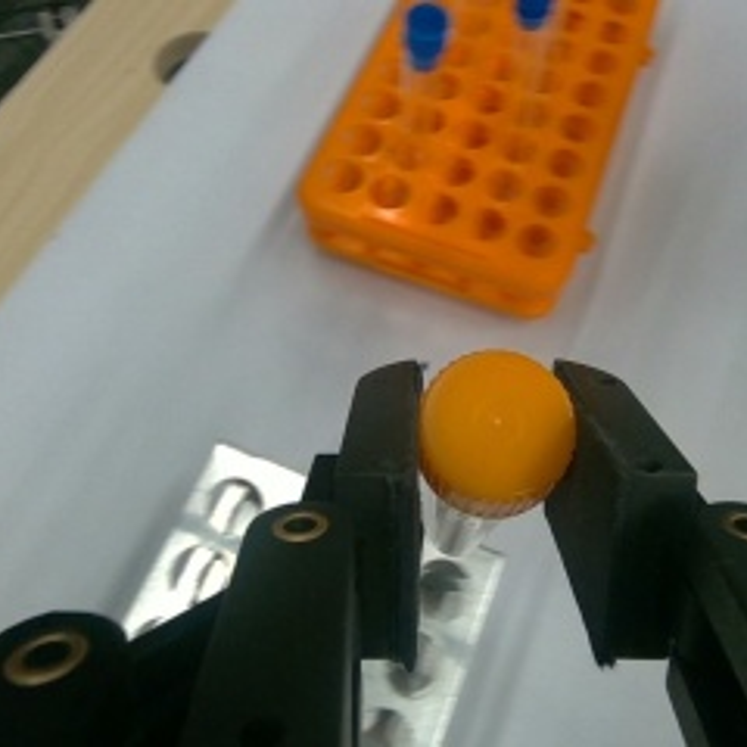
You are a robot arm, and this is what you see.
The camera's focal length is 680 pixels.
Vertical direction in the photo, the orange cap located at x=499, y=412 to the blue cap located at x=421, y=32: up.
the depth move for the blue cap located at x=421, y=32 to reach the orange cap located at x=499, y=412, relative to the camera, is closer
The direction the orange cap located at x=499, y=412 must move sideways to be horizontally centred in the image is left.
